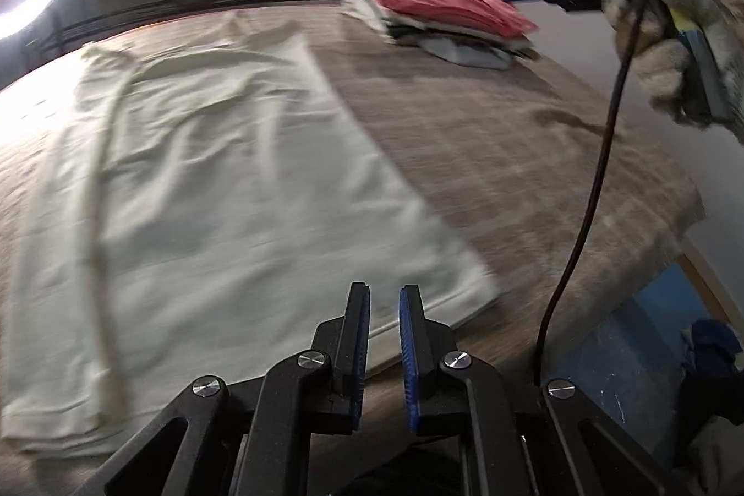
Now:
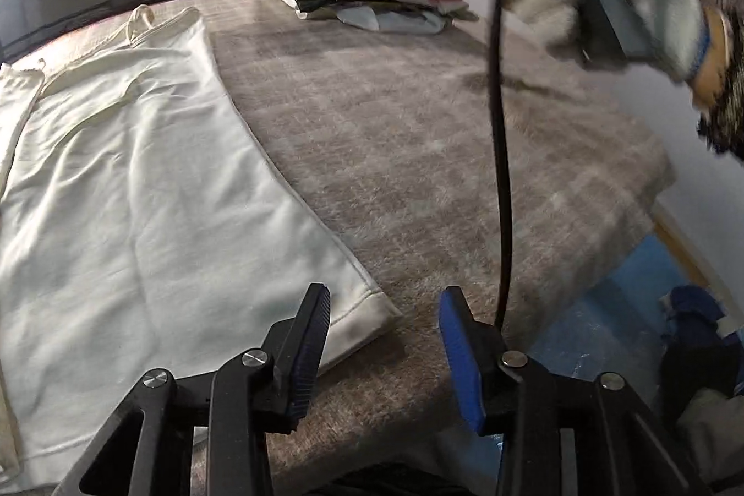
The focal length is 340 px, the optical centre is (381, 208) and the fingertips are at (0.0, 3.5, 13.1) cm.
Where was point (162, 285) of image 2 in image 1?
[310, 258]
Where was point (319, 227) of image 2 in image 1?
[443, 222]
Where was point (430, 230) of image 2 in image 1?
[519, 234]
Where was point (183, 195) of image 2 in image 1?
[321, 186]
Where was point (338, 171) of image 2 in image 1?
[446, 182]
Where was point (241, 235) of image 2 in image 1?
[377, 224]
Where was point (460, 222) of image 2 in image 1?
[540, 230]
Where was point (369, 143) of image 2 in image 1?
[467, 161]
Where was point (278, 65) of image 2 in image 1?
[378, 84]
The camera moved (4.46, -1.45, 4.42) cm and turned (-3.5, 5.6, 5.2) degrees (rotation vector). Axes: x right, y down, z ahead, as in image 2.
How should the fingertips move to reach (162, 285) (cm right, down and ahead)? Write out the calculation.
Same point in image 1: (310, 258)
Lens distortion: too large to triangulate
Depth ~ 12.2 cm
Right of the camera ~ -9.5 cm
Down from the camera ~ 3.3 cm
Offset = (right, down, depth) - fingertips = (-9.5, 3.3, 12.2) - (0.0, 3.5, 13.1) = (-9.5, -0.2, -0.9) cm
Between the fingers? no
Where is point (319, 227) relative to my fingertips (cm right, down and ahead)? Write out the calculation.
Same point in image 1: (443, 222)
Lens distortion: small
Corrected for the turn = (443, 222) rotated by (3.5, -5.6, -5.2) degrees = (409, 197)
Parallax in x = 409 - 319 = 90 px
Pixels from centre = 409 - 381 = 28 px
Depth = (focal length * move right - pixels from centre * move ahead) / parallax = (340 * 4.46 - 28 * 4.42) / 90 = (1516.4 - 123.76) / 90 = 1392.64 / 90 = 15.5 cm
Right of the camera = (x - centre x) * depth / focal length = (319 - 381) * 15.5 / 340 = -2.8 cm
Down from the camera = (y - centre y) * depth / focal length = (227 - 208) * 15.5 / 340 = 0.9 cm
Offset = (right, down, depth) - fingertips = (-2.8, 0.9, 15.5) - (0.0, 3.5, 13.1) = (-2.8, -2.6, 2.4) cm
Between the fingers? no
